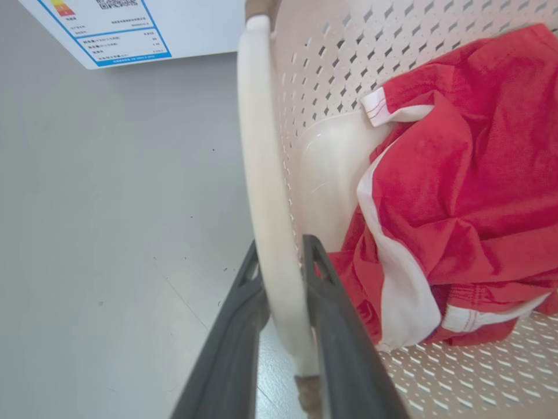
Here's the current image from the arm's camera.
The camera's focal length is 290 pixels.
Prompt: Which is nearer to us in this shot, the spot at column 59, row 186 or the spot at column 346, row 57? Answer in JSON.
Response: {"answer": "spot at column 346, row 57"}

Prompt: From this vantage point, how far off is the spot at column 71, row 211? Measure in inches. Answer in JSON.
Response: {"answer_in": 9.9}

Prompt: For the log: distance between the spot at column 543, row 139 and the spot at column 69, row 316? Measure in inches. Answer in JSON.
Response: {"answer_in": 14.6}

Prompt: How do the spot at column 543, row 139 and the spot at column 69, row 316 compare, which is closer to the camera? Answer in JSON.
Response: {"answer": "spot at column 543, row 139"}

